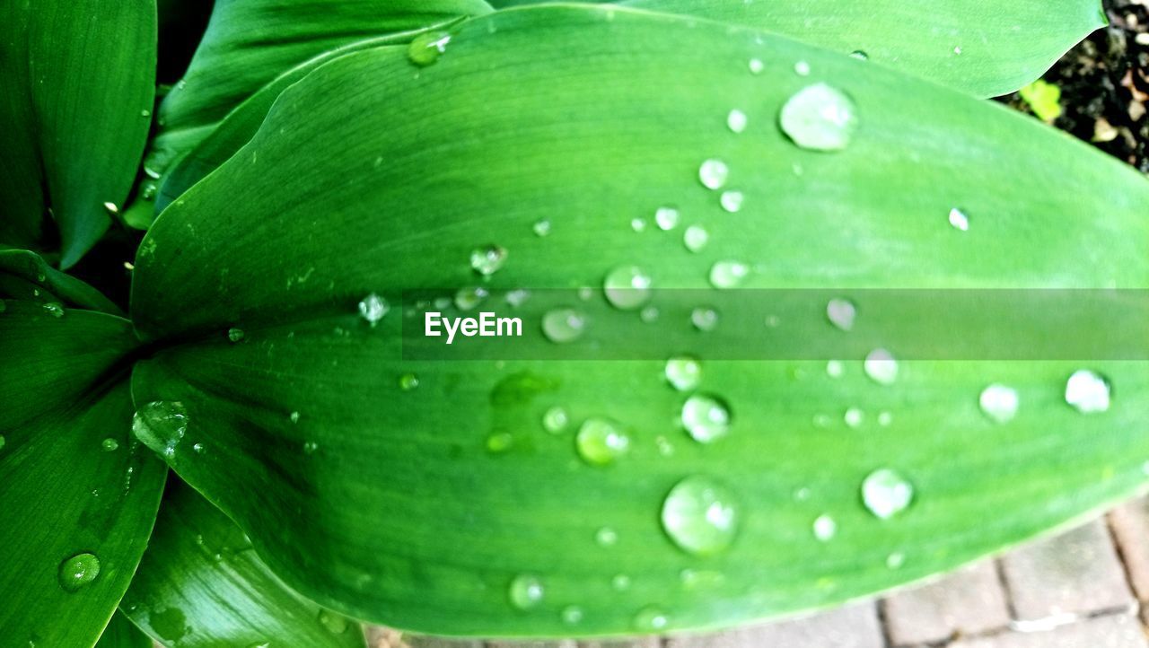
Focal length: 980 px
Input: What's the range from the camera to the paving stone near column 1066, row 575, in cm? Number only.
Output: 84.9
